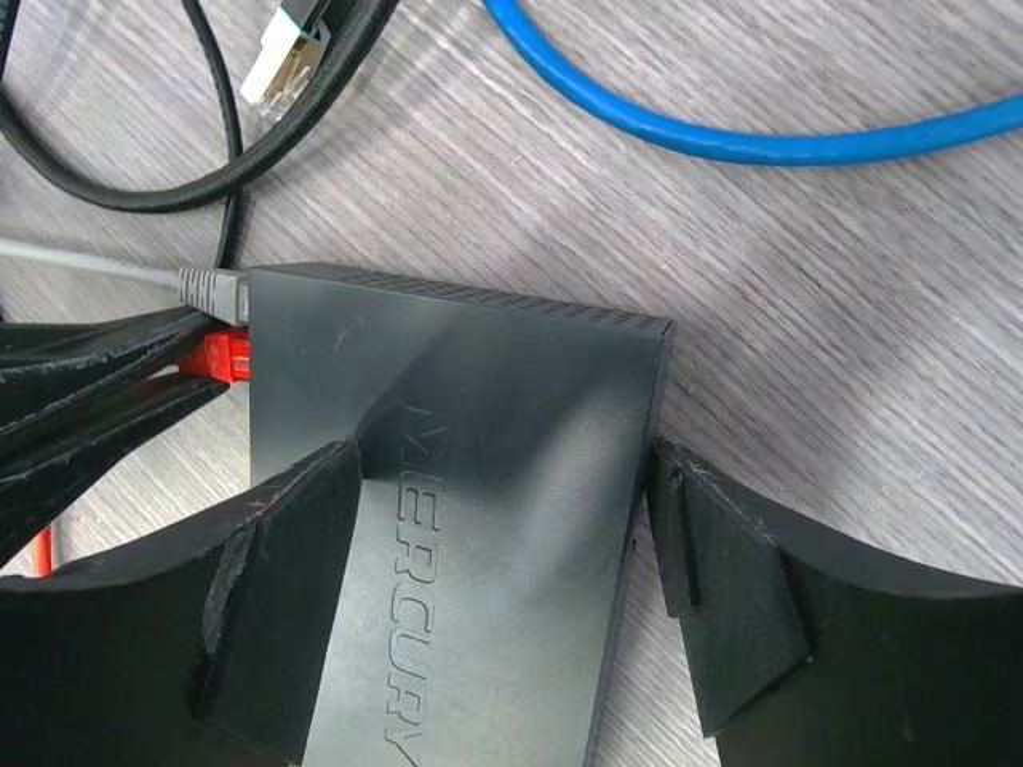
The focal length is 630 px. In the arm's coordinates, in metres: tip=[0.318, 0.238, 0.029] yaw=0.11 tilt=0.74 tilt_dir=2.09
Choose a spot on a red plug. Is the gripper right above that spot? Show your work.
Red plug: at (218, 358)
Going straight down, the gripper lands at: (502, 458)
Error right in the picture ≈ -0.082 m
Error up in the picture ≈ 0.019 m
Picture right, in the arm's axes = (cos(yaw), sin(yaw)) = (cos(0.11), sin(0.11)) = (0.994, 0.110)
Picture up, in the arm's axes = (-sin(yaw), cos(yaw)) = (-0.110, 0.994)
Move = error right · picture right + error up · picture up = -0.082 · (0.994, 0.110) + 0.019 · (-0.110, 0.994) = (-0.084, 0.010) m
Goal = tip + move = (0.318, 0.238) + (-0.084, 0.010) = (0.234, 0.248) m
Distance to move = √((-0.084)² + 0.010²) = 0.085 m
Lined up (within 0.02 m)? 0.085 ≥ 0.02, so no
